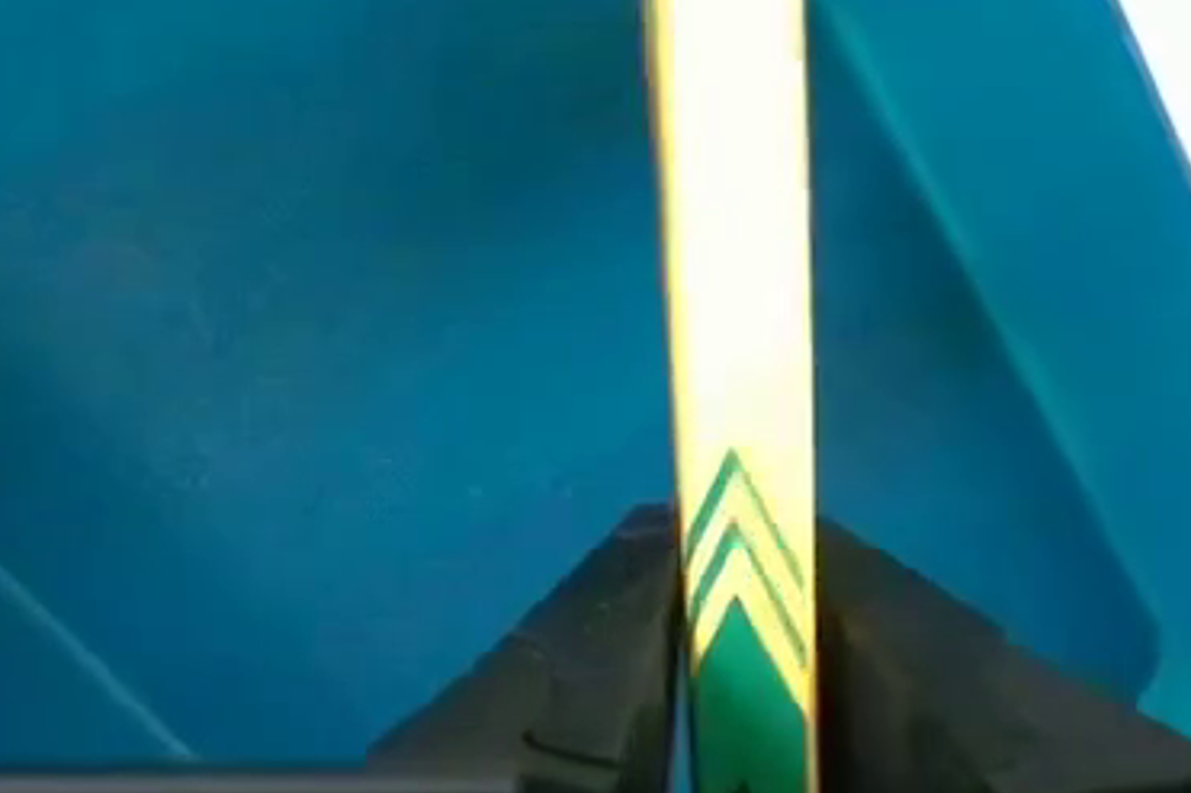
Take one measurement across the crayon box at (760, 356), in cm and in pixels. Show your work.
Physical span ≈ 1.0 cm
Edges: (669, 356), (813, 356)
Apparent span = 813 − 669 = 144 px
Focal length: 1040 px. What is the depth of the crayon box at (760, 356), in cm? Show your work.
Depth = focal length × physical span / apparent span = 1040 × 1.0 / 144 = 7.2 cm
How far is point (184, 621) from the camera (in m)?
0.18
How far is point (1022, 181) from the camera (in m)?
0.15
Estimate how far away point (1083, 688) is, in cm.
6.7
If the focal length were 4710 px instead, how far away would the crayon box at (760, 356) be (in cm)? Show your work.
Depth = focal length × physical span / apparent span = 4710 × 1.0 / 144 = 32.7 cm
